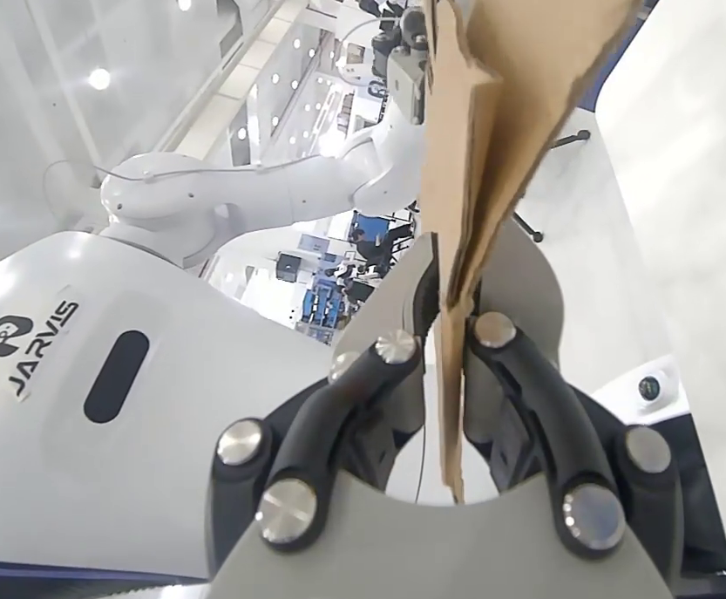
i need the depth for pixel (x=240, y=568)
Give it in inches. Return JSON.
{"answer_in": 2.5}
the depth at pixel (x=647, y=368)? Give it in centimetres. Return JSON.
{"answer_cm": 81.4}
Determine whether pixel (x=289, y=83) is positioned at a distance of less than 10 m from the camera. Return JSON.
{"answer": true}
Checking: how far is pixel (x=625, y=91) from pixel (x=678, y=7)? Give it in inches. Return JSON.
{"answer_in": 4.6}
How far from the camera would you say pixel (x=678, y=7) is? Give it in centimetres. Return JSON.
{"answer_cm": 40.6}
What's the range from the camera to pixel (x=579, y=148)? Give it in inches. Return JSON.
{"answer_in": 77.5}
